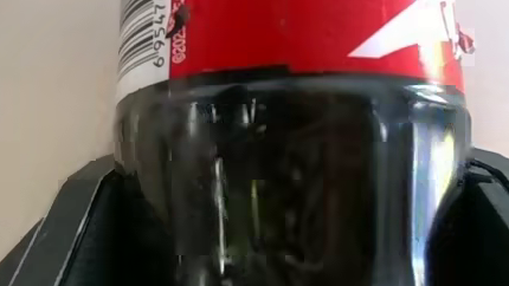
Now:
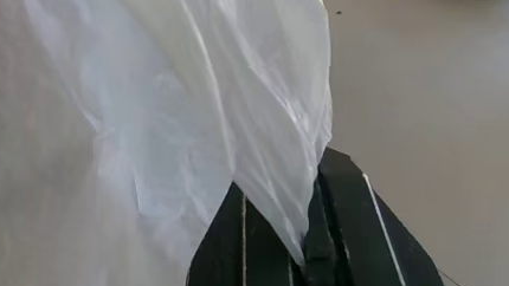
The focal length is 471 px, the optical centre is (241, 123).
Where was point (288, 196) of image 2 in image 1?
out of view
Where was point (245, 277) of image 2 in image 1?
on the gripper
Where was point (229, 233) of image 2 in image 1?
on the gripper
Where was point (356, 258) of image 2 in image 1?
on the gripper
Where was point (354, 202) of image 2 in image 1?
on the gripper
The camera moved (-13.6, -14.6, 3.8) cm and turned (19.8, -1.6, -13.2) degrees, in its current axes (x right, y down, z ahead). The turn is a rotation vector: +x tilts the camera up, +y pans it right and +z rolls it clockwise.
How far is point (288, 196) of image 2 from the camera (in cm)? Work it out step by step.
In image 1: out of view, so can't triangulate
Estimated depth: about 6.8 cm
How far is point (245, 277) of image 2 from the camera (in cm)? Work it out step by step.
In image 1: it moves with the camera, so can't triangulate
Estimated depth: about 6.0 cm
